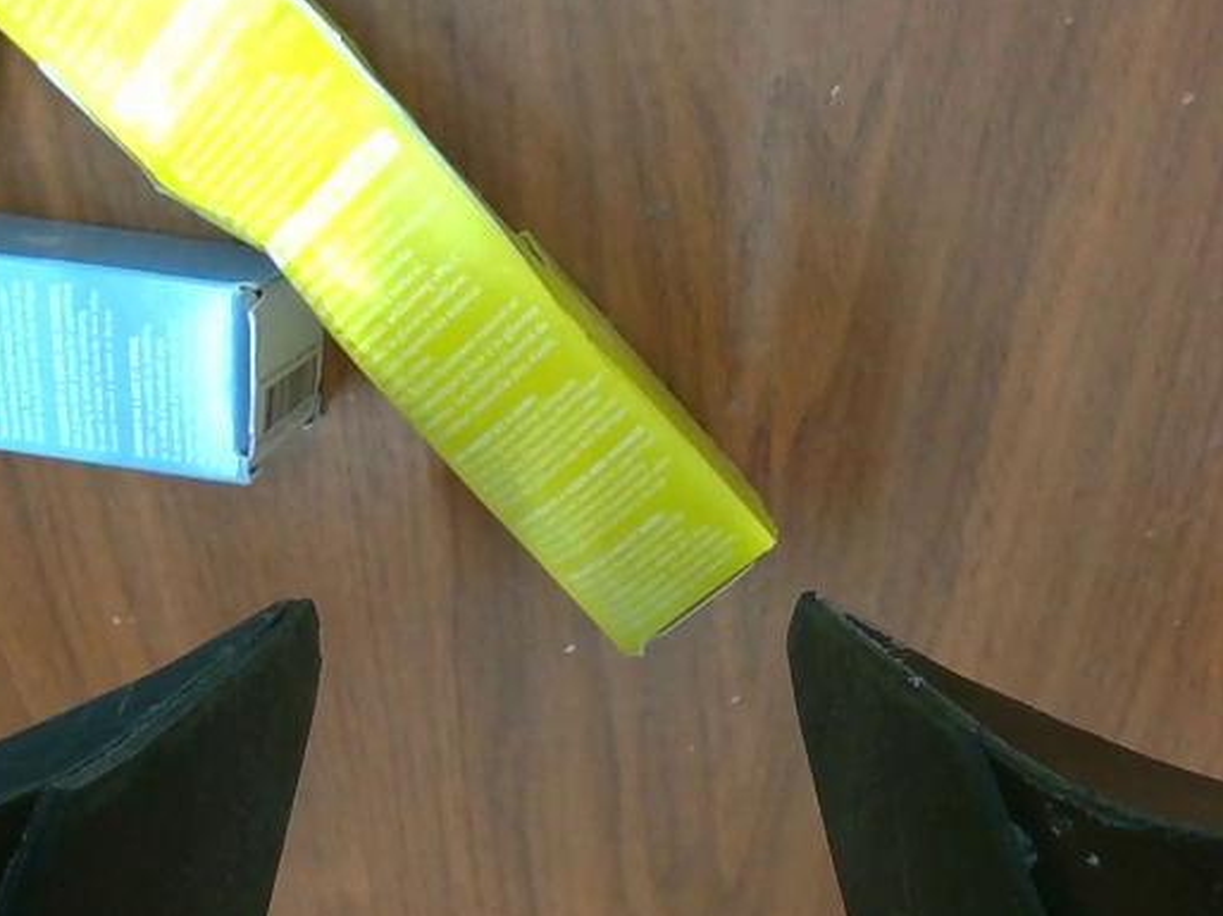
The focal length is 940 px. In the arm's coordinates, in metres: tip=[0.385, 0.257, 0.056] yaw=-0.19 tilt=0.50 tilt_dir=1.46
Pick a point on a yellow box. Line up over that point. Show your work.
Yellow box: at (447, 344)
Spot straight below the gripper: (552, 605)
Error right in the picture ≈ -0.014 m
Error up in the picture ≈ 0.043 m
Picture right, in the arm's axes = (cos(yaw), sin(yaw)) = (cos(-0.19), sin(-0.19)) = (0.982, -0.189)
Picture up, in the arm's axes = (-sin(yaw), cos(yaw)) = (0.189, 0.982)
Move = error right × picture right + error up × picture up = -0.014 × (0.982, -0.189) + 0.043 × (0.189, 0.982) = (-0.006, 0.045) m
Target = tip + move = (0.385, 0.257) + (-0.006, 0.045) = (0.379, 0.302) m
Distance to move = √((-0.006)² + 0.045²) = 0.045 m
Lined up to begin with (within 0.02 m)? 0.045 ≥ 0.02, so no
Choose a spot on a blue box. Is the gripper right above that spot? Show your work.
Blue box: at (44, 344)
Spot straight below the gripper: (552, 605)
Error right in the picture ≈ -0.080 m
Error up in the picture ≈ 0.041 m
Picture right, in the arm's axes = (cos(yaw), sin(yaw)) = (cos(-0.19), sin(-0.19)) = (0.982, -0.189)
Picture up, in the arm's axes = (-sin(yaw), cos(yaw)) = (0.189, 0.982)
Move = error right × picture right + error up × picture up = -0.080 × (0.982, -0.189) + 0.041 × (0.189, 0.982) = (-0.071, 0.055) m
Target = tip + move = (0.385, 0.257) + (-0.071, 0.055) = (0.314, 0.312) m
Distance to move = √((-0.071)² + 0.055²) = 0.090 m
Lined up (within 0.02 m)? 0.090 ≥ 0.02, so no
